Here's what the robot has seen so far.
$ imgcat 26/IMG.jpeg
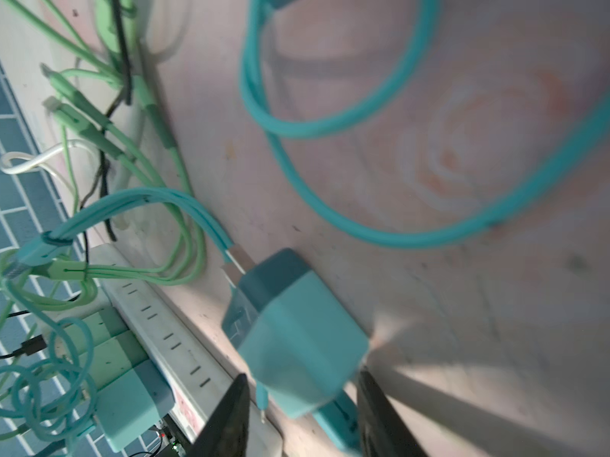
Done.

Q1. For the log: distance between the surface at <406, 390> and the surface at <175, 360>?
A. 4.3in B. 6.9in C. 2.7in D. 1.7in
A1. B

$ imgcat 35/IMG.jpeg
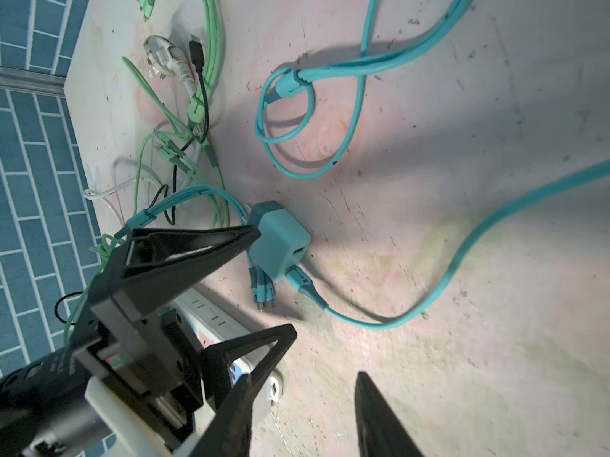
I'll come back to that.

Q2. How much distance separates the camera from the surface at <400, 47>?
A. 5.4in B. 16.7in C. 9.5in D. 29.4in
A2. A

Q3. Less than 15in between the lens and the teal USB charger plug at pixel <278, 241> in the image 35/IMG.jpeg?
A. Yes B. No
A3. A

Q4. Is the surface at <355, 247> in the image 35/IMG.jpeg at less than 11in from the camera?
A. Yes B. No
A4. A

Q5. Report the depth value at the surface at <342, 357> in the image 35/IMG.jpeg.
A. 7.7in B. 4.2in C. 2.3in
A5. A

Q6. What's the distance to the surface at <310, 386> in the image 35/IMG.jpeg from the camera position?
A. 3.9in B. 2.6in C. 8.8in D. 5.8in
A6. C

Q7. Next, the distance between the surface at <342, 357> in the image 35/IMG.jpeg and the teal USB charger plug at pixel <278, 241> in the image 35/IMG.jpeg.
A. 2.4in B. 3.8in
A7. B

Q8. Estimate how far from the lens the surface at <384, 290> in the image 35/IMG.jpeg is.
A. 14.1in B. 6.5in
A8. B

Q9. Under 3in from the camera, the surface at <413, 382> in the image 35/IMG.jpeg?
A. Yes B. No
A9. B

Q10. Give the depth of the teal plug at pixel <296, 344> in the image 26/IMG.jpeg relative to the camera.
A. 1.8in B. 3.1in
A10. B

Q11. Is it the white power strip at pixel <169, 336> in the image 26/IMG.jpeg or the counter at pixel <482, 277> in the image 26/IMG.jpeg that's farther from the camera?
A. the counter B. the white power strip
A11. B

